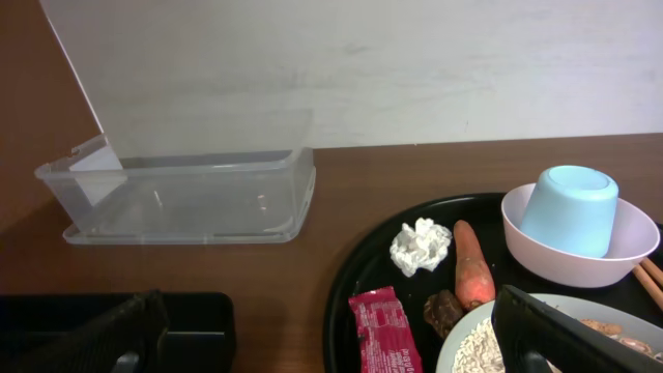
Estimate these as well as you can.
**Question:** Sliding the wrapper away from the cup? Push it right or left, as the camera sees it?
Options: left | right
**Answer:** left

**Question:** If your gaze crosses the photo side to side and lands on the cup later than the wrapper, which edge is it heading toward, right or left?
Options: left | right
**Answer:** right

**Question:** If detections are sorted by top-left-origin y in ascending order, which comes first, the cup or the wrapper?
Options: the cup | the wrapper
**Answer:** the cup

